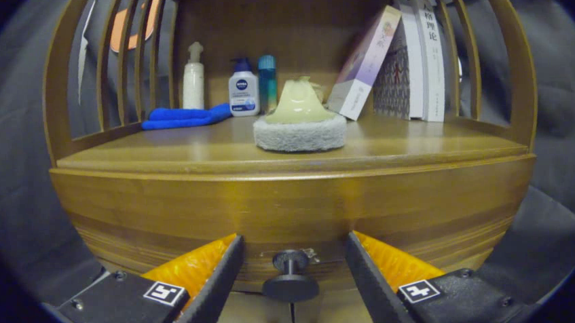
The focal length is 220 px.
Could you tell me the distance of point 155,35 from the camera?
0.981 ft

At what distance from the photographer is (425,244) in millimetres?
147

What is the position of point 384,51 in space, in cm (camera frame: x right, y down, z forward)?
(14.4, -18.6, 26.3)

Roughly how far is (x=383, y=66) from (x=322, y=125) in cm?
33.6

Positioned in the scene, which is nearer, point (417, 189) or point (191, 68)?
point (417, 189)

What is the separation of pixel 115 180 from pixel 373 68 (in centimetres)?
34.3

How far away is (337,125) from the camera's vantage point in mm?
147

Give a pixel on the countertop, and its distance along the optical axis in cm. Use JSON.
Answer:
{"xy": [397, 142], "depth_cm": 16.3}

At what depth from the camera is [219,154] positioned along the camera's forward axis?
0.151 m

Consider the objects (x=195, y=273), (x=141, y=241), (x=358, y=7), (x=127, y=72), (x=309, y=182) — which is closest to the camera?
(x=195, y=273)

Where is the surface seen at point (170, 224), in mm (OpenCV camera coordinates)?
(-87, 55, 139)

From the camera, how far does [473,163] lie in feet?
0.404

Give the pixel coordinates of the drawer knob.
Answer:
(290,276)

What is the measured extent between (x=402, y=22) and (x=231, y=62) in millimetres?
360

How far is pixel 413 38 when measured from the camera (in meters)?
0.251

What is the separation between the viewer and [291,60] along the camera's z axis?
1.391 feet

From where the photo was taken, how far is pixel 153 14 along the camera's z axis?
0.270 m

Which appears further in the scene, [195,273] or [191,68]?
[191,68]

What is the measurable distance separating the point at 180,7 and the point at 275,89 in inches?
14.18
